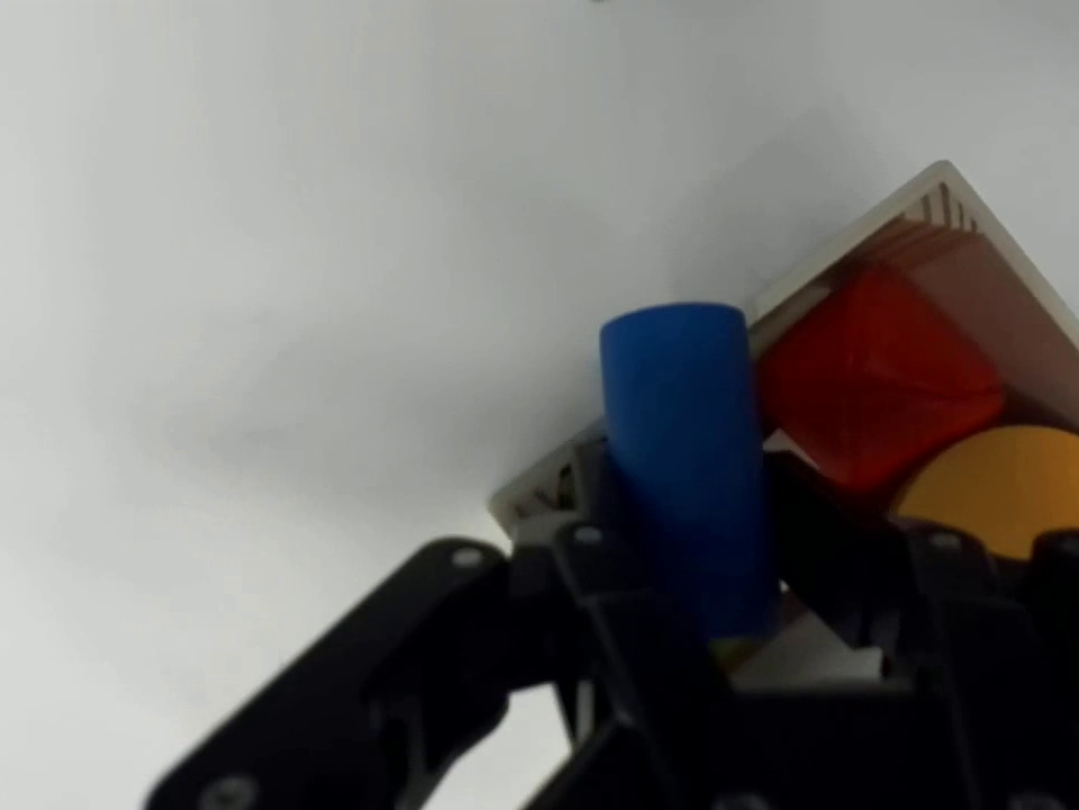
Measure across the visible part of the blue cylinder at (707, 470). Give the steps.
True span ≈ 2.7 cm
Edges: (620, 480), (761, 464)
Apparent span = √((761 − 620)² + (480 − 464)²) = 142 px
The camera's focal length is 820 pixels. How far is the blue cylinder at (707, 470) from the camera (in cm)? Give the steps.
Distance from the camera = focal length × true span / apparent span = 820 × 2.7 / 142 = 15.6 cm
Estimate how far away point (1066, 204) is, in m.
0.260
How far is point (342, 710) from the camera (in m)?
0.090
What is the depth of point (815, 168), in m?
0.257
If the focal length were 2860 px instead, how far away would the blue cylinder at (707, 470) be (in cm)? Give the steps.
Distance from the camera = focal length × true span / apparent span = 2860 × 2.7 / 142 = 54.4 cm
